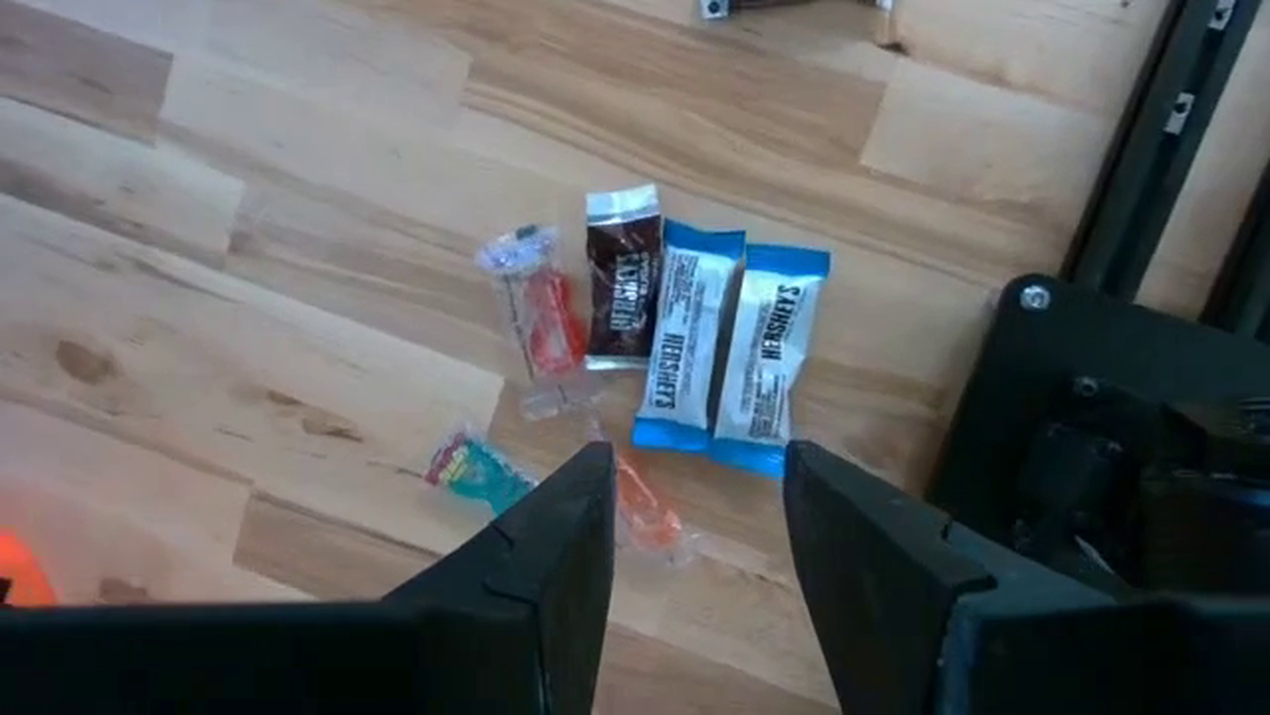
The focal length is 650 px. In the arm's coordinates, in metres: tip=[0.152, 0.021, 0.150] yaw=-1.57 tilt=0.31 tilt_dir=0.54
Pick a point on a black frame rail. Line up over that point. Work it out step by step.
Black frame rail: pixel (1132, 207)
Spot straight below the gripper: (736, 371)
Error right in the picture ≈ 0.144 m
Error up in the picture ≈ 0.063 m
Picture right, in the arm's axes = (cos(yaw), sin(yaw)) = (cos(-1.57), sin(-1.57)) = (0.001, -1.000)
Picture up, in the arm's axes = (-sin(yaw), cos(yaw)) = (1.000, 0.001)
Move = error right × picture right + error up × picture up = 0.144 × (0.001, -1.000) + 0.063 × (1.000, 0.001) = (0.063, -0.144) m
Target = tip + move = (0.152, 0.021) + (0.063, -0.144) = (0.215, -0.123) m
Distance to move = √(0.063² + (-0.144)²) = 0.157 m
Lined up before moving (within 0.02 m)? 0.157 ≥ 0.02, so no
